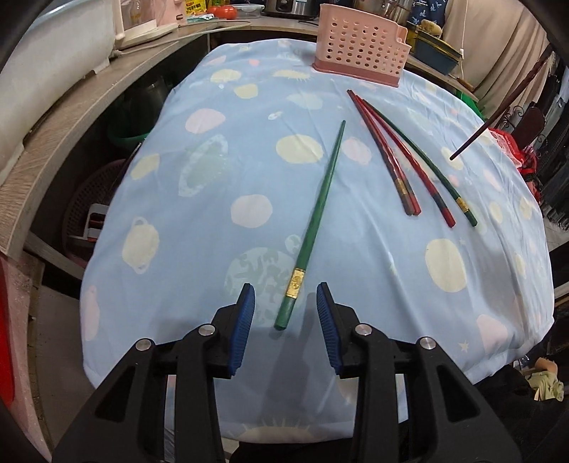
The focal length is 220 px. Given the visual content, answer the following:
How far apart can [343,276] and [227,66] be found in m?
0.388

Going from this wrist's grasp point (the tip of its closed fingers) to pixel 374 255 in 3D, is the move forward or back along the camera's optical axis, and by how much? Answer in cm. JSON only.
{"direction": "forward", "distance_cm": 2.2}

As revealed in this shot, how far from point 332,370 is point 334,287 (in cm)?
5.5

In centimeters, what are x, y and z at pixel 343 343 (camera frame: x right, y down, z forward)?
(2.2, 4.2, 7.3)

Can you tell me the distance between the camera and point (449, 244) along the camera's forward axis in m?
0.168

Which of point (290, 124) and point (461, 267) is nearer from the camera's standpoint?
point (461, 267)

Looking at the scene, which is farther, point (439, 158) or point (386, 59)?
point (386, 59)

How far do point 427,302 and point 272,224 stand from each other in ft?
0.439

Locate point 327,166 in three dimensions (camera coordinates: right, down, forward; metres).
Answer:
(0.040, -0.061, 0.197)

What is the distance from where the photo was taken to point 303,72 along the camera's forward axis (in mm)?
309

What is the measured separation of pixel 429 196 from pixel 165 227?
0.252 meters

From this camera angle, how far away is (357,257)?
0.495 feet

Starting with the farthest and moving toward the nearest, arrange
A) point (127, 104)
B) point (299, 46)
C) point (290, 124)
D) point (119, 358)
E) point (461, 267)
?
point (127, 104)
point (299, 46)
point (290, 124)
point (461, 267)
point (119, 358)

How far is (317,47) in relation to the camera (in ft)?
1.018

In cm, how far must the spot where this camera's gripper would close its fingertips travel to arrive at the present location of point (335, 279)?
3.6

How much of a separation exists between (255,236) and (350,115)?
214 mm

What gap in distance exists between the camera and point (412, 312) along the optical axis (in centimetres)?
13.0

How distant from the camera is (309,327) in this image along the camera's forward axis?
0.408ft

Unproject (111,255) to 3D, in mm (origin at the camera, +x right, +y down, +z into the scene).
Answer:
(-135, 19, 130)

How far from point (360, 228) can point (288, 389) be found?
0.411 ft

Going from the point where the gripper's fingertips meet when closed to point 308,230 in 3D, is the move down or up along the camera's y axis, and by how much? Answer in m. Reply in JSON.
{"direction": "up", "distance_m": 0.035}

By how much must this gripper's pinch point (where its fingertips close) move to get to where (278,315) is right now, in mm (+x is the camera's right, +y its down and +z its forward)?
(-4, 16, -5)

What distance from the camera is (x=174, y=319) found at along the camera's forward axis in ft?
0.382

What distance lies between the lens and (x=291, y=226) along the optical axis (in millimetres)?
157

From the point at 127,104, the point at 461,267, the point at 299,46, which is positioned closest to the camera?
the point at 461,267

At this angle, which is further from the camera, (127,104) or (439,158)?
(127,104)

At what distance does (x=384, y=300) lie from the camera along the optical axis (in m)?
0.135
